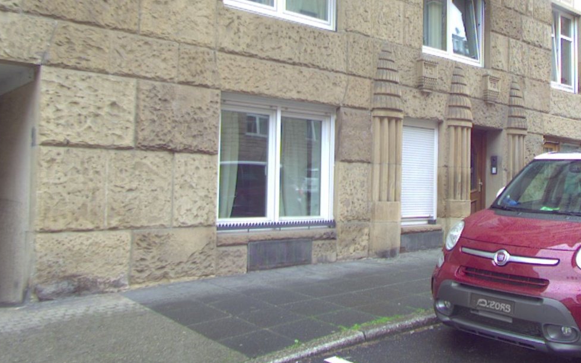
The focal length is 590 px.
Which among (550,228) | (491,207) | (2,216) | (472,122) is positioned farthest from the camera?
(472,122)

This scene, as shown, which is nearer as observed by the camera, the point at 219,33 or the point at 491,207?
the point at 491,207

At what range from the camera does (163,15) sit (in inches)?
264

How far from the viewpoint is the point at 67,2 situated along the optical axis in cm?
608

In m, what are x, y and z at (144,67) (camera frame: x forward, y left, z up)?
(6.59, 1.62, 1.22)

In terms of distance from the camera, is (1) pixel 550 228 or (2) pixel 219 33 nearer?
(1) pixel 550 228

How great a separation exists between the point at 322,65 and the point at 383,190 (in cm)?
205

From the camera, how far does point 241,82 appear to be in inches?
291

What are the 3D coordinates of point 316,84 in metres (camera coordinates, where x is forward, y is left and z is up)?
(8.15, -0.37, 1.30)

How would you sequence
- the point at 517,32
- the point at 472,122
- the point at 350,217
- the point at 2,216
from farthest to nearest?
the point at 517,32 > the point at 472,122 > the point at 350,217 > the point at 2,216

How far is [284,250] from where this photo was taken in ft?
26.7

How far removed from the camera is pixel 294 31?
25.8ft

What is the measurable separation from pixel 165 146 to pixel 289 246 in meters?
2.24

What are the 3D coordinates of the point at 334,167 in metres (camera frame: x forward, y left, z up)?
(8.55, -0.64, 0.19)

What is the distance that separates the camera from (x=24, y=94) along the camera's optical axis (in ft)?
21.0

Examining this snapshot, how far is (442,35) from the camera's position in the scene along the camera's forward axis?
1081 centimetres

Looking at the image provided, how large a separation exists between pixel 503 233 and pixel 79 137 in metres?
4.26

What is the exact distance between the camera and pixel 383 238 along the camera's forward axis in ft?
28.9

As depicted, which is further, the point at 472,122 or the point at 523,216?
the point at 472,122

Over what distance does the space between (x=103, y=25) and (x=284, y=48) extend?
7.94 ft

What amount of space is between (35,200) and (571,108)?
36.9 ft

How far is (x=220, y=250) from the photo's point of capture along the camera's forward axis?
286 inches

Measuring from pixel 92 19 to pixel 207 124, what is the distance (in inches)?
67.1
